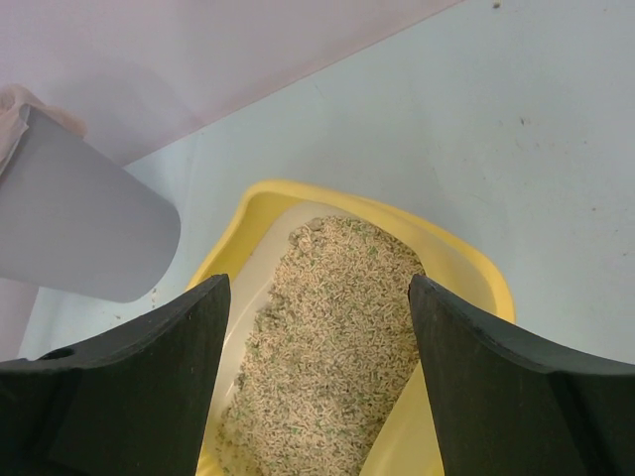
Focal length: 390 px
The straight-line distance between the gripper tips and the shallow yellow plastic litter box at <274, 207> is 25.3 cm.
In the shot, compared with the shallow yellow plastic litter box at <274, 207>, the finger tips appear lower.
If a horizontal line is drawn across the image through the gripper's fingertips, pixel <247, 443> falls below it.
